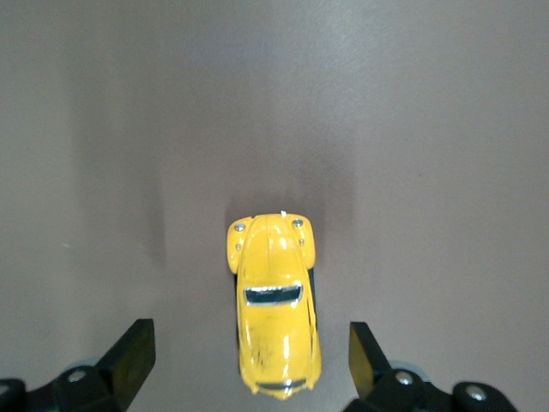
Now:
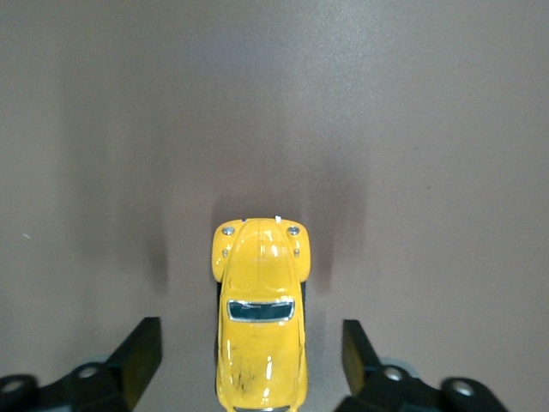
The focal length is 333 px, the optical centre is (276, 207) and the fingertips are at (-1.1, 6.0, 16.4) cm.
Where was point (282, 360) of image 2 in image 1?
[296, 337]
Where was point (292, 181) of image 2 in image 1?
[293, 178]
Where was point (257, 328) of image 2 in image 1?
[271, 311]
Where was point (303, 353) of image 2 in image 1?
[314, 331]
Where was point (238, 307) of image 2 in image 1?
[253, 294]
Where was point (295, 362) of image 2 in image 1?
[307, 339]
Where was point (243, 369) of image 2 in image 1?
[261, 347]
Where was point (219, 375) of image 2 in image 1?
[241, 354]
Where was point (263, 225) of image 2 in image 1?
[270, 220]
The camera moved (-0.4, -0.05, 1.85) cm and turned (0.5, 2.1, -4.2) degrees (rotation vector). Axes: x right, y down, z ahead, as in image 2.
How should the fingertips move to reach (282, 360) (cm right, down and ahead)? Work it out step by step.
Match in image 1: (296, 337)
Lens distortion: small
With the camera's turn undone = (296, 337) rotated by (-0.5, -2.1, 4.2) degrees = (274, 341)
Shift in y = 341 - 360 = -19 px
Pixels from centre = 341 - 207 = 134 px
Depth = (focal length * move down - pixels from centre * move ahead) / shift = (333 * (-0.05) - 134 * 1.85) / (-19) = (-16.65 - 247.9) / (-19) = -264.55 / (-19) = 13.9 cm
Right of the camera = (x - centre x) * depth / focal length = (282 - 276) * 13.9 / 333 = 0.3 cm
Down from the camera = (y - centre y) * depth / focal length = (360 - 207) * 13.9 / 333 = 6.4 cm
From the fingertips = (right, down, depth) - fingertips = (0.3, 6.4, 13.9) - (-1.1, 6.0, 16.4) = (1.4, 0.4, -2.5) cm
Between the fingers? maybe
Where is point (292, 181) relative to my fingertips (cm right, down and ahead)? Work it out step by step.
Match in image 1: (293, 178)
Lens distortion: small
With the camera's turn undone = (293, 178) rotated by (-0.5, -2.1, 4.2) degrees = (283, 182)
Shift in x = 283 - 292 = -9 px, too small to triangulate
Estimated depth ≈ 17.2 cm
Right of the camera = (x - centre x) * depth / focal length = (292 - 276) * 17.2 / 333 = 0.8 cm
Down from the camera = (y - centre y) * depth / focal length = (181 - 207) * 17.2 / 333 = -1.3 cm
From the fingertips = (right, down, depth) - fingertips = (0.8, -1.3, 17.2) - (-1.1, 6.0, 16.4) = (1.9, -7.3, 0.8) cm
Between the fingers? no
